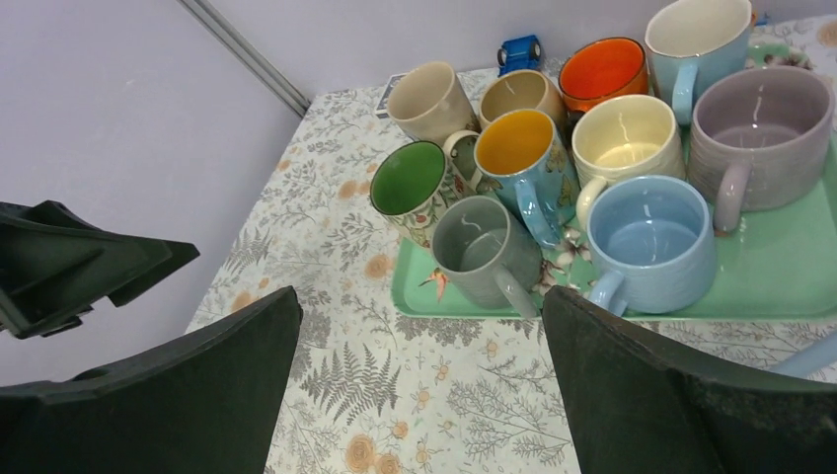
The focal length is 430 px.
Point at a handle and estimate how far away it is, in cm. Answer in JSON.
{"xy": [512, 290], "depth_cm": 39.3}
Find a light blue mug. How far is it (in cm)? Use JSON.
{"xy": [649, 227], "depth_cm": 40.9}
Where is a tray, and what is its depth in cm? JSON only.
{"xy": [774, 285], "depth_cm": 35.5}
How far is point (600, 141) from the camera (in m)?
0.433
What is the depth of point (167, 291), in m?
0.787
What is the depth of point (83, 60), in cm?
65.4
